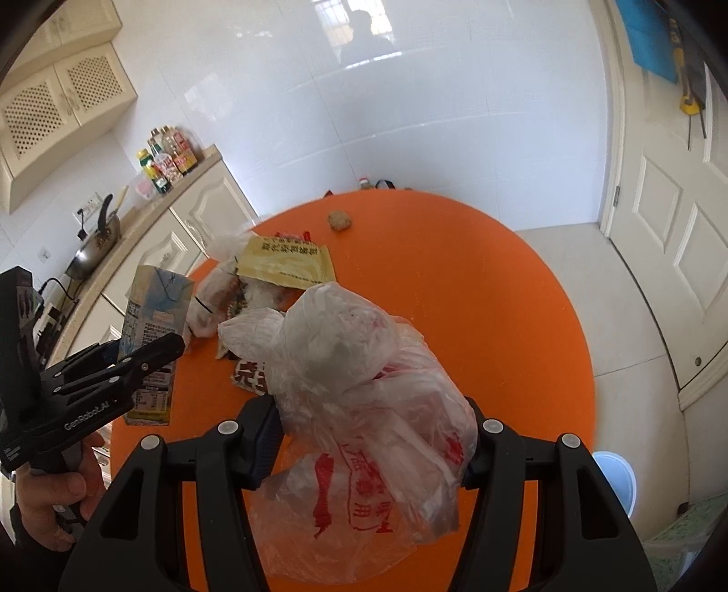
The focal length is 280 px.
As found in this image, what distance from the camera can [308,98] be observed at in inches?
34.18

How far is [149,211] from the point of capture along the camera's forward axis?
777 mm

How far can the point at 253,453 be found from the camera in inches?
2.73

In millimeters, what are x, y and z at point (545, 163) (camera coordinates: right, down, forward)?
(825, -600, 917)

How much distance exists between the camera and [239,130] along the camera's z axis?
3.190 feet

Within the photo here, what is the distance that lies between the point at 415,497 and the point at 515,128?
1240 millimetres

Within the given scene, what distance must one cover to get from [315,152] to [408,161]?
38.9 centimetres

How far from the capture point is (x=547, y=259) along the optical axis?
1.047 m

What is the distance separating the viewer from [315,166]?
1106mm

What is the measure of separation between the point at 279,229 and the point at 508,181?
1085 millimetres

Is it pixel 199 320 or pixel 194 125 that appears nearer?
pixel 199 320

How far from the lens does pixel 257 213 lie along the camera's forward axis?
1312 mm

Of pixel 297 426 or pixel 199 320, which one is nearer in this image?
pixel 297 426

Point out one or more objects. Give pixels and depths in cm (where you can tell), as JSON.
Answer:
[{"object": "yellow sachet", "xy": [286, 264], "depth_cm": 28.9}, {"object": "pale blue round container", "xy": [612, 473]}]

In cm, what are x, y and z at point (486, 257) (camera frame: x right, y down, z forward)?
(12.0, -4.0, 24.0)

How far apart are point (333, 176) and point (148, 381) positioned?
114.1 centimetres

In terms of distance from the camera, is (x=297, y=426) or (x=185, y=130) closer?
(x=297, y=426)

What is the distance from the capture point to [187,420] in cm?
23.1
